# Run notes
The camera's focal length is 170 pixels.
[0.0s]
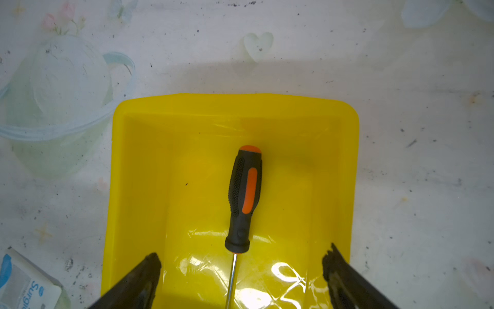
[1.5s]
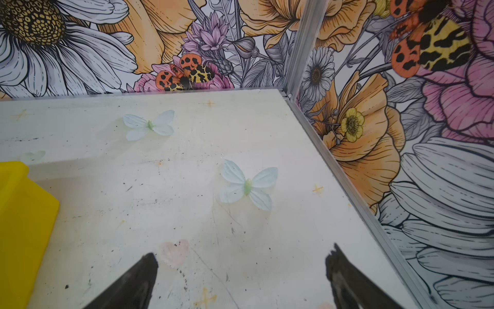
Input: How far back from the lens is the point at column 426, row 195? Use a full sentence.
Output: The point at column 426, row 195 has a depth from the camera of 9.7 inches.
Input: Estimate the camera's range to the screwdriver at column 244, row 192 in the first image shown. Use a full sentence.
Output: The range from the camera to the screwdriver at column 244, row 192 in the first image shown is 6.4 inches.
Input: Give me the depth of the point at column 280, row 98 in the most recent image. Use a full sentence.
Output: Relative to the camera, the point at column 280, row 98 in the most recent image sits at a depth of 18.2 inches.
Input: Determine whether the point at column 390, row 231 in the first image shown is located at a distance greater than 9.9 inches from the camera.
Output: nope
